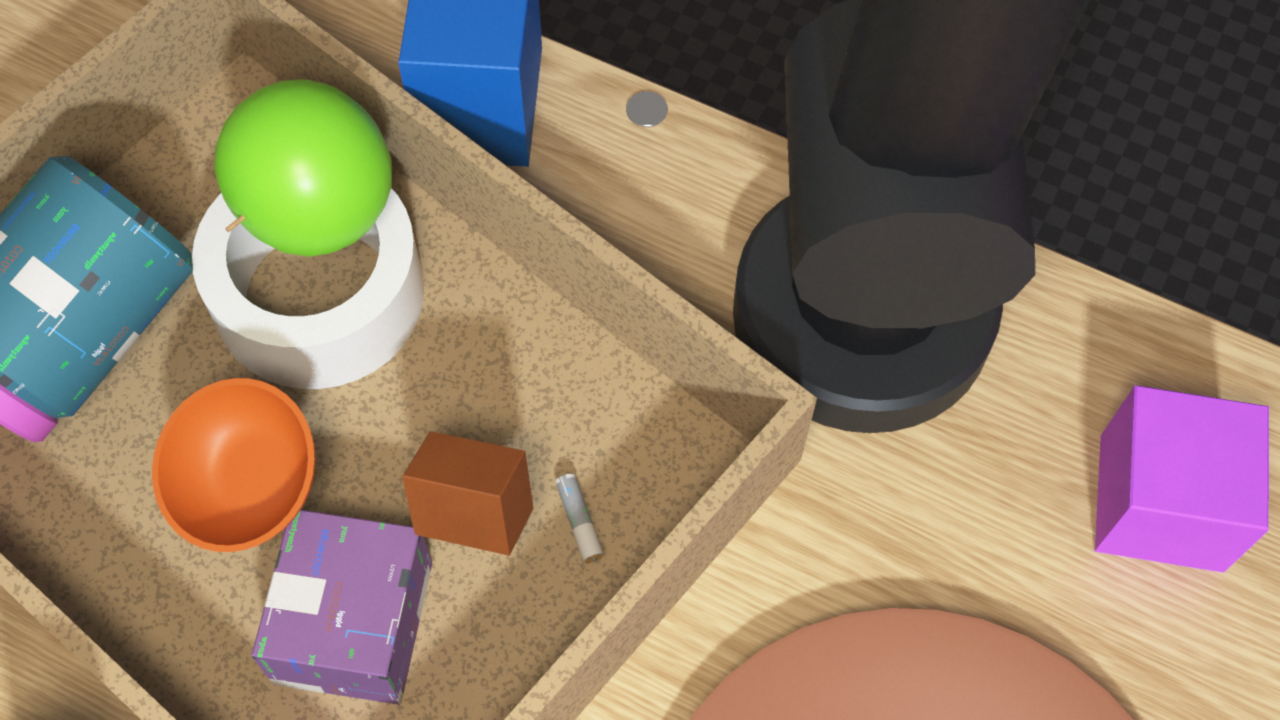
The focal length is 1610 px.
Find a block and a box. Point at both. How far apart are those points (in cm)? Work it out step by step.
Block: at (469, 492), depth ≈ 69.3 cm
Box: at (344, 607), depth ≈ 71.2 cm
Difference in the image plane ≈ 7.8 cm
Depth difference = 71.2 - 69.3 = 1.9 cm
Straight-line distance = √(difference in the image plane² + depth difference²) = √(7.8² + 1.9²) = 8.0 cm
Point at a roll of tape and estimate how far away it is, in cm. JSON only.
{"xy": [318, 338], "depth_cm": 77.5}
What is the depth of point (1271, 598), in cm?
77.5
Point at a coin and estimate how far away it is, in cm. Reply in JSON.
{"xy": [646, 109], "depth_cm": 89.3}
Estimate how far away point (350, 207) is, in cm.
74.6
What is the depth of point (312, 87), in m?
0.750
